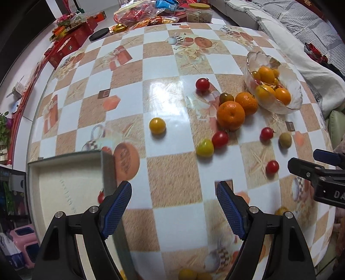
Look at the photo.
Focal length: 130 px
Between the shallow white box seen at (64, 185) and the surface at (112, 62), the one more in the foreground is the shallow white box seen at (64, 185).
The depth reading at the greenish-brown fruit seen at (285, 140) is 5.9 inches.
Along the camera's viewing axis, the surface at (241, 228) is 2.4 inches out.
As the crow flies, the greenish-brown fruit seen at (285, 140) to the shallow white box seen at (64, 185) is 14.0 inches.
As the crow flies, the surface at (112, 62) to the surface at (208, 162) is 11.1 inches.
